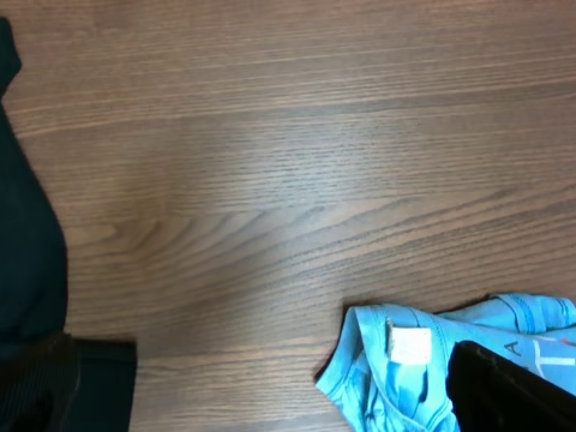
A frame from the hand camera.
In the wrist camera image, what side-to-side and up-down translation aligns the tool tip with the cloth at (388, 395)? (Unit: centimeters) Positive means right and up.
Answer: [10.3, -20.4]
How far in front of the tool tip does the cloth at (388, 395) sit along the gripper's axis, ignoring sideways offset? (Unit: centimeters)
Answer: 15.5
